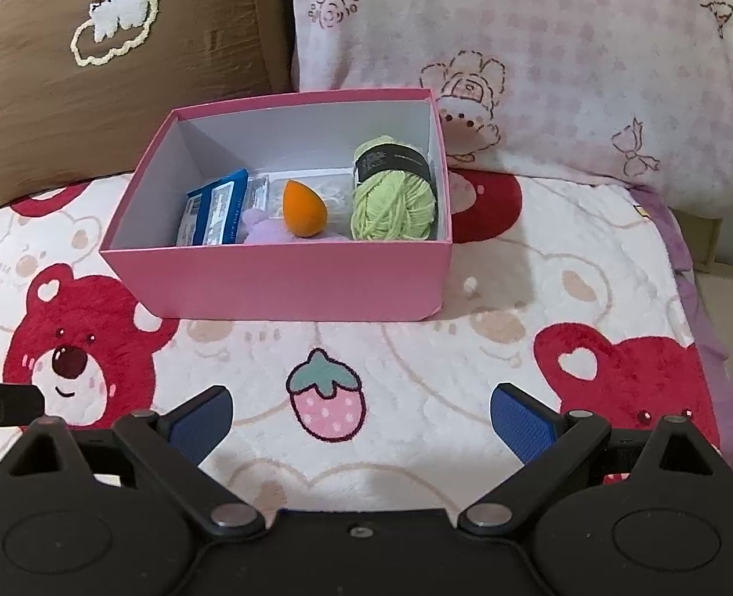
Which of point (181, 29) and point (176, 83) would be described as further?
point (176, 83)

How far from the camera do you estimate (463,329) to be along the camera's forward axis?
37.6 centimetres

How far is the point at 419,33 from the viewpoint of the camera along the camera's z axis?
1.275 feet

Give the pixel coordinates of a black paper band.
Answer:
(393,162)

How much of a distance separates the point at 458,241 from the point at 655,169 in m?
0.274

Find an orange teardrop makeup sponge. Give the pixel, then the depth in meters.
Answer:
(304, 208), 0.383 meters

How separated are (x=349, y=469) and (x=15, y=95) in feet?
2.215

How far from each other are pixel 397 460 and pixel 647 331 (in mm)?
262

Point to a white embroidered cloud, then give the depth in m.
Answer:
(118, 13), 0.370 m

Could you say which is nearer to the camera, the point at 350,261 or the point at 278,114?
the point at 350,261

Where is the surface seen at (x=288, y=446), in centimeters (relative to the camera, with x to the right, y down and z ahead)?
(-6.2, 11.9, 32.9)

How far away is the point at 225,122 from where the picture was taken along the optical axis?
0.437 metres

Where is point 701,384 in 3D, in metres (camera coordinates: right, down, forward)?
(0.314, 0.082, 0.309)

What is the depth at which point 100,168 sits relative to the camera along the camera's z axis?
0.512 m

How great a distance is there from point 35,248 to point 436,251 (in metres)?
0.541

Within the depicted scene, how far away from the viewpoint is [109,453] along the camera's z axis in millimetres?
79

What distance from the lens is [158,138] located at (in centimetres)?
39.7

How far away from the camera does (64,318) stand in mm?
406

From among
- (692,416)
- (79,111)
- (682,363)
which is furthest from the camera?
(79,111)

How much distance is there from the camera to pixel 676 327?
34.5 centimetres
